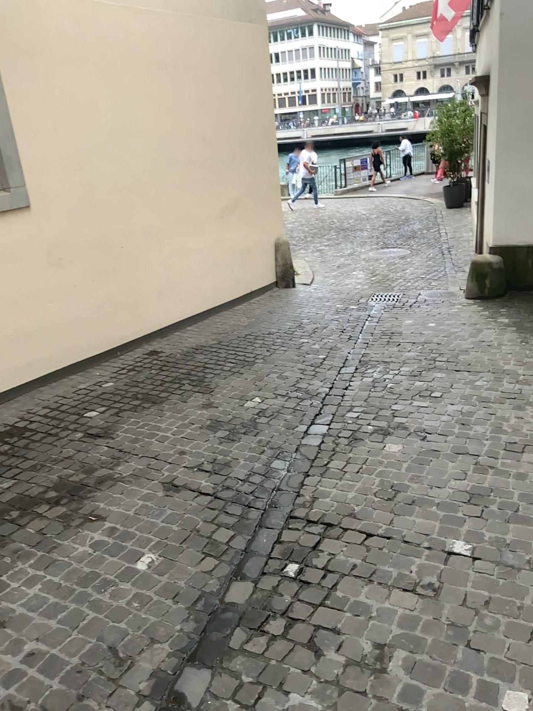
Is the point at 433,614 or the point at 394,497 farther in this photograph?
the point at 394,497

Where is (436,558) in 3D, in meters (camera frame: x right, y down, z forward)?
(0.72, 0.89, 2.51)

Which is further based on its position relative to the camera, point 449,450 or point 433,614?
point 449,450

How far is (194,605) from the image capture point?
2.37 meters

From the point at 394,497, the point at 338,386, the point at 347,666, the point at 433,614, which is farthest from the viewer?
the point at 338,386

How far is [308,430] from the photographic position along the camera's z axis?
3.90 meters

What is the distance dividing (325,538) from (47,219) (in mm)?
3500

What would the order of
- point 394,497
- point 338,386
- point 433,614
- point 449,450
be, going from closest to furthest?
point 433,614, point 394,497, point 449,450, point 338,386

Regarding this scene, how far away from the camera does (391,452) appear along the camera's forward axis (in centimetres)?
348

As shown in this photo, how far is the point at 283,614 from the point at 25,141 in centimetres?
406

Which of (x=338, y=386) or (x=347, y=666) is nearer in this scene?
(x=347, y=666)

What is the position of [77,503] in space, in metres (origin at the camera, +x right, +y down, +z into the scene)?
(-1.00, 0.82, 3.15)

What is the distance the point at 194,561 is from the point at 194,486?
670 millimetres

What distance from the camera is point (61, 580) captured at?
255cm

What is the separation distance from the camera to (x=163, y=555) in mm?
2686

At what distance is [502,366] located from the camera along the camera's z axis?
473 centimetres

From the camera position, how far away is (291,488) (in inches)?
126

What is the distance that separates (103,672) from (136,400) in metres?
2.64

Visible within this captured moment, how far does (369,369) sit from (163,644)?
10.2 feet

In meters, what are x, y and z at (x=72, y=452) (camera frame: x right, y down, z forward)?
(-1.22, 0.66, 3.75)

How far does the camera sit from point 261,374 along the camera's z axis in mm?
4961

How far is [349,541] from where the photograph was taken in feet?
8.82

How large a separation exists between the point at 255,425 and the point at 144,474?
908mm
